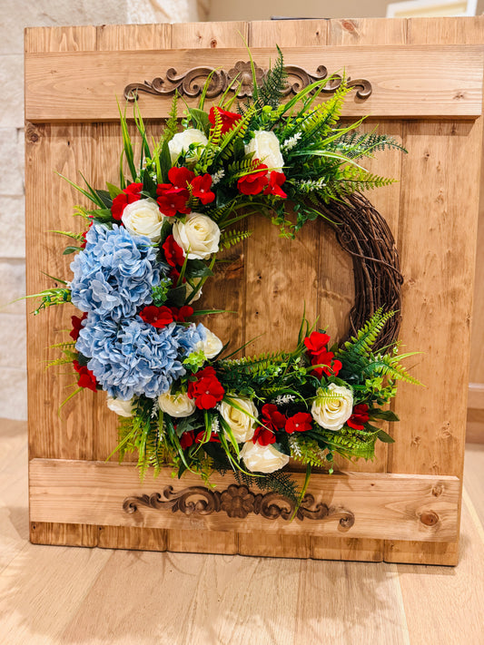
What's the camera's distance to the blue hydrangea bloom seen at <135, 355>?
Answer:
1.012 m
Estimate how far from the lens the spot at <400, 239> is.
Answer:
1.125 m
I want to know how far the green fern frond seen at <273, 83> is from the camera.
Answer:
1.043 m
Estimate depth: the white rose bud seen at <333, 407>.
Answer:
1.056 m
how far between the green fern frond seen at <273, 83> and the decorative floral wreath seen at <177, 262>
Answer:
0.281 m
